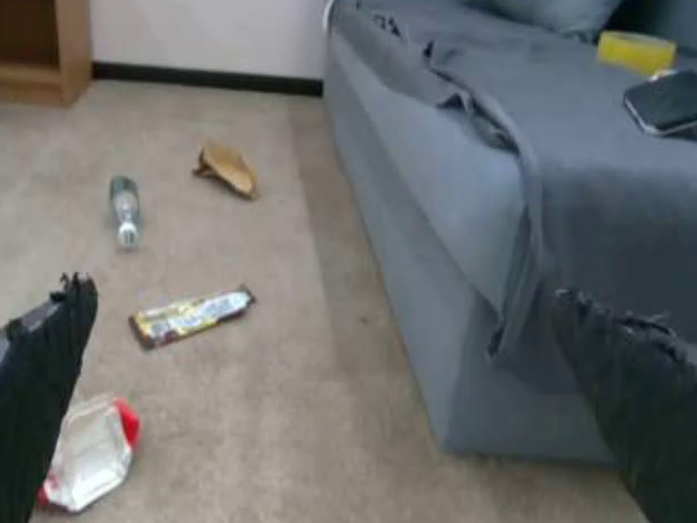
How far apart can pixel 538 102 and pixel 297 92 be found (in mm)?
1386

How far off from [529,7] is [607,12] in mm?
187

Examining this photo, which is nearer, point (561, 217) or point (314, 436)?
point (561, 217)

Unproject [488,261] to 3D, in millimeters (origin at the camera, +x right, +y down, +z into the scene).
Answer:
(139, 1, 580)

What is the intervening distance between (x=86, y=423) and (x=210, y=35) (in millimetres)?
1516

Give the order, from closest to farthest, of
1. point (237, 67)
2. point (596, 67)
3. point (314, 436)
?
point (314, 436) → point (596, 67) → point (237, 67)

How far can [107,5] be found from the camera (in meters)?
1.781

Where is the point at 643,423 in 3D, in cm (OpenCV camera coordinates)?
(5.1, 2.2, 10.2)

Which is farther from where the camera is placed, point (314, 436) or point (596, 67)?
point (596, 67)

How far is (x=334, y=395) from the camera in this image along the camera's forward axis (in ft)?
2.474

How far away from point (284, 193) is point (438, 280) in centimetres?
64.7

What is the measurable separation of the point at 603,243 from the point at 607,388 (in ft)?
1.571

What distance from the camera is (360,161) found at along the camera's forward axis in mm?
1206

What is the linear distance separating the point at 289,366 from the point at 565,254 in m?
0.395

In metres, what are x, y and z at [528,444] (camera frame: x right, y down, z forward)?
(0.217, 0.169, 0.692)

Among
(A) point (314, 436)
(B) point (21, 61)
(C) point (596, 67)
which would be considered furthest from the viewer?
(B) point (21, 61)

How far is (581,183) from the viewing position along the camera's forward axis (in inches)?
21.16

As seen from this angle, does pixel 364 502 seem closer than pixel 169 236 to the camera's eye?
Yes

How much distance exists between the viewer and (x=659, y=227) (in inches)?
21.92

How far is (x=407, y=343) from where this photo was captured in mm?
841

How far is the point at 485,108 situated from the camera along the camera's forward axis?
0.654 m

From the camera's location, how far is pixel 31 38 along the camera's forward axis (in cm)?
171.1

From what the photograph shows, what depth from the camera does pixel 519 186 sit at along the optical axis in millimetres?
549
